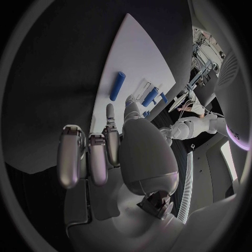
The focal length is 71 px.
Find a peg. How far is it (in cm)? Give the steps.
Location: (117, 85)
Endpoints: (110, 99), (122, 73)
Size in the image = √((122 − 110)² + (99 − 73)²) = 29 px
Physical size ≈ 4.9 cm
Depth = focal length × physical size / size in the image = 71 × 4.9 / 29 = 12.0 cm
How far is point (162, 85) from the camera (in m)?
0.243
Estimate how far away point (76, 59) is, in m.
0.065
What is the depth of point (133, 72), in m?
0.132
